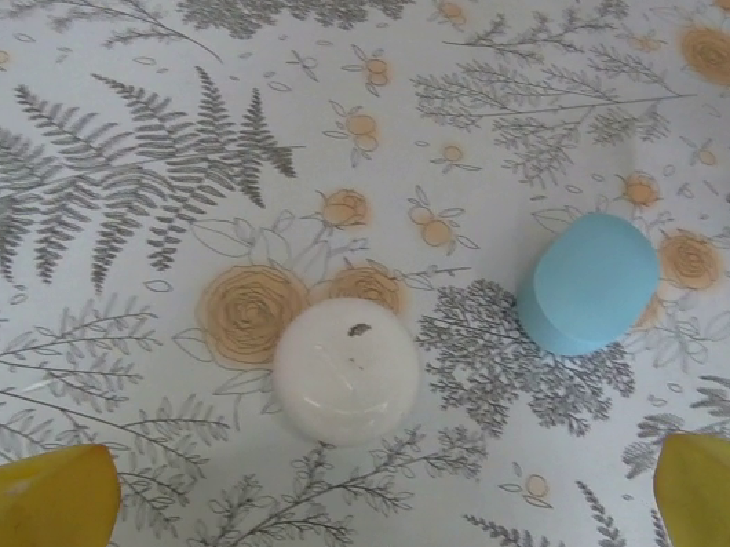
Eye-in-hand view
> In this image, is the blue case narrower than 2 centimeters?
nope
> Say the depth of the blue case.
The depth is 19.3 centimeters.
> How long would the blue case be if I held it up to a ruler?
6.0 centimeters, roughly.
